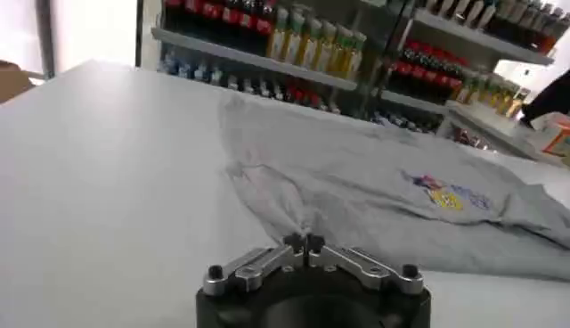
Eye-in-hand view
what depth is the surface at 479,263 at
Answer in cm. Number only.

29.5

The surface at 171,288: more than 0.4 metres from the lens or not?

nope

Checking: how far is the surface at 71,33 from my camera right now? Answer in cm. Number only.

162.1

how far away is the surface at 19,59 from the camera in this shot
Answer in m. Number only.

1.663

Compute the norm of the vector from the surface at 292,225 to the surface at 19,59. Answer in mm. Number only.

2178

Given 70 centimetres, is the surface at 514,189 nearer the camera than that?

yep

